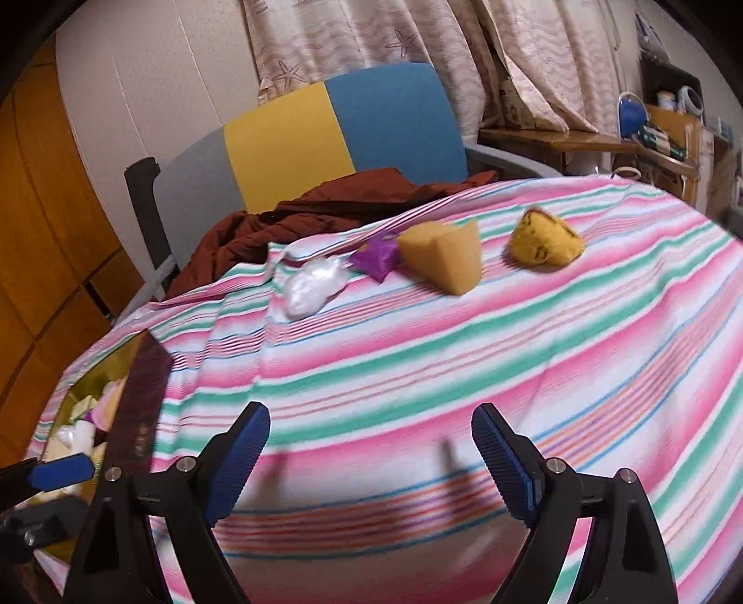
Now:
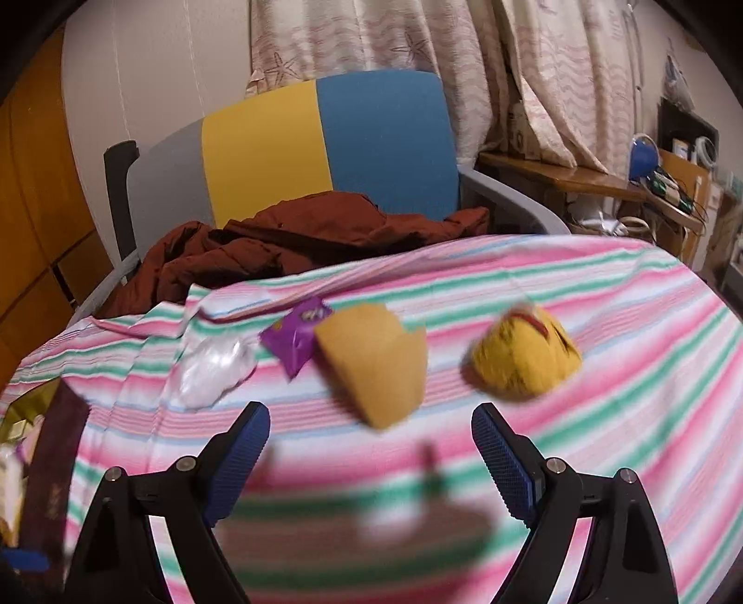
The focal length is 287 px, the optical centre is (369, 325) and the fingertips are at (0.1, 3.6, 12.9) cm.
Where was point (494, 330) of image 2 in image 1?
[519, 223]
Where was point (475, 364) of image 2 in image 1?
[512, 248]
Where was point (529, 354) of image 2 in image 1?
[546, 231]
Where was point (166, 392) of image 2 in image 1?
[271, 311]
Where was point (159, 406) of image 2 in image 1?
[265, 325]
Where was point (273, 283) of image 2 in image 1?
[340, 234]
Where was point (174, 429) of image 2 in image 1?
[284, 336]
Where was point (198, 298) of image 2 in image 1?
[279, 250]
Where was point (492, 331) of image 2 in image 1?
[518, 224]
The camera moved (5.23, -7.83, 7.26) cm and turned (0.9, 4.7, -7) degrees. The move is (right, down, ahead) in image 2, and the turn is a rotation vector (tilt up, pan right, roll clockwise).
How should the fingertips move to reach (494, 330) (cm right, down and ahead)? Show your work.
Match in image 1: (519, 223)
Lens distortion: too large to triangulate
Estimated depth ≈ 17.0 cm
Right of the camera ≈ 8.0 cm
Down from the camera ≈ 0.3 cm
From the fingertips = (right, down, depth) - fingertips = (8.0, 0.3, 17.0) - (0.1, 3.6, 12.9) = (7.9, -3.3, 4.1) cm
Between the fingers? no
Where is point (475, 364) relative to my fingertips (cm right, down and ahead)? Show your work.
Match in image 1: (512, 248)
Lens distortion: too large to triangulate
Estimated depth ≈ 18.3 cm
Right of the camera ≈ 7.2 cm
Down from the camera ≈ 2.7 cm
From the fingertips = (right, down, depth) - fingertips = (7.2, 2.7, 18.3) - (0.1, 3.6, 12.9) = (7.1, -0.9, 5.4) cm
Between the fingers? no
